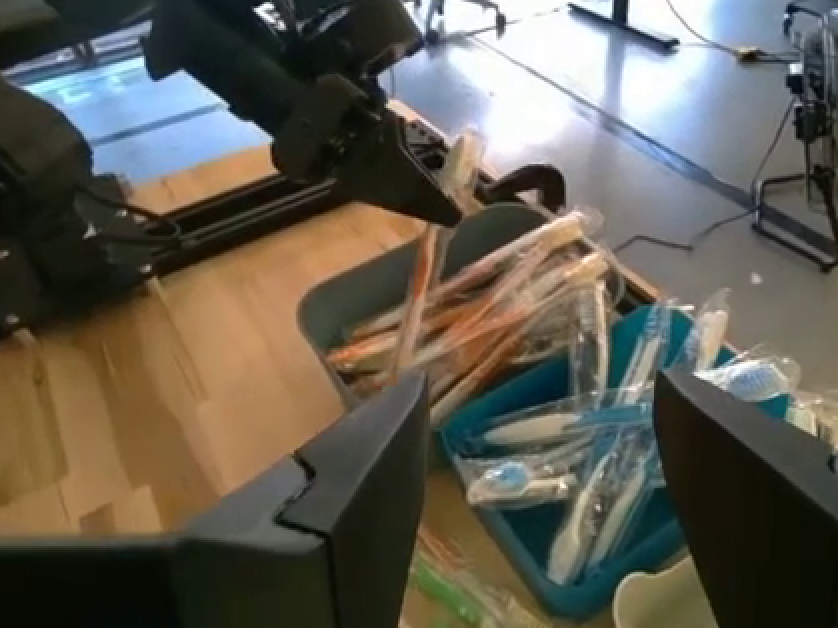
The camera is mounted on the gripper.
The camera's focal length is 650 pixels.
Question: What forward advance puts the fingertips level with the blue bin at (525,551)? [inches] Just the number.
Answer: 6.3

